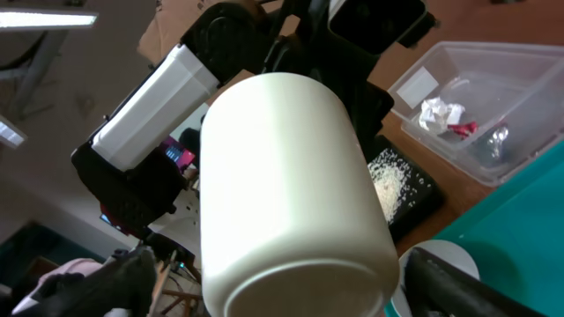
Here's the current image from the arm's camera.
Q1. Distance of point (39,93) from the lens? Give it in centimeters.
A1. ~364.6 centimeters.

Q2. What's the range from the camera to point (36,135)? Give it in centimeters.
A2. ~377.9 centimeters.

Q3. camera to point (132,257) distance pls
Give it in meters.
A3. ~0.082 meters.

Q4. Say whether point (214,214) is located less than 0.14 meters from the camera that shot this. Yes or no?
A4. Yes.

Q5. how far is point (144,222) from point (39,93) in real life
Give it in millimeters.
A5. ~4470 millimeters.

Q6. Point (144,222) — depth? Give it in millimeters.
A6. ~378 millimeters.

